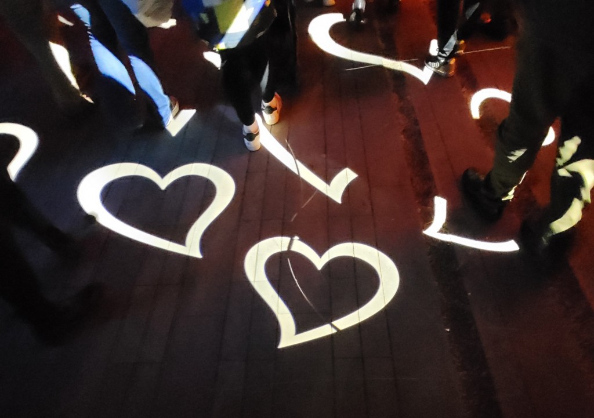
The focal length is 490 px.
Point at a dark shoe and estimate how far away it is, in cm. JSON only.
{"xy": [544, 243], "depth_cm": 212.6}
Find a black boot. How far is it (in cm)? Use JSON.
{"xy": [481, 195], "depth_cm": 232.6}
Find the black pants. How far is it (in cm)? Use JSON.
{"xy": [247, 76], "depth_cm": 244.6}
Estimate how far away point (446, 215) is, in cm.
235.2
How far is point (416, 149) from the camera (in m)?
2.652
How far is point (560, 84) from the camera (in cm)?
168.3
